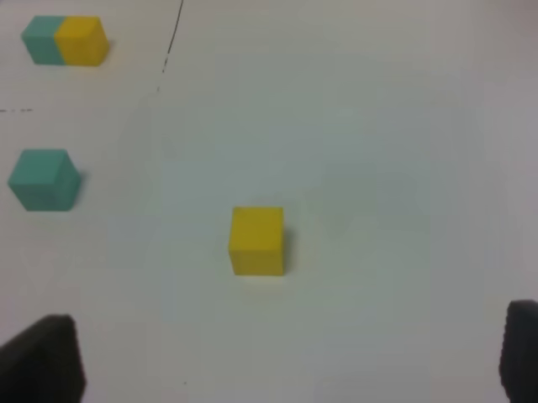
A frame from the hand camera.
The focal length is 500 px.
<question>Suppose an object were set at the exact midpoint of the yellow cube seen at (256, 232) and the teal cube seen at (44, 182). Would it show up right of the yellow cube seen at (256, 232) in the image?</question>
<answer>No.</answer>
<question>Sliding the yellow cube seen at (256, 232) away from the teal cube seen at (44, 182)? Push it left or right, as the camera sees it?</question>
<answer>Right.</answer>
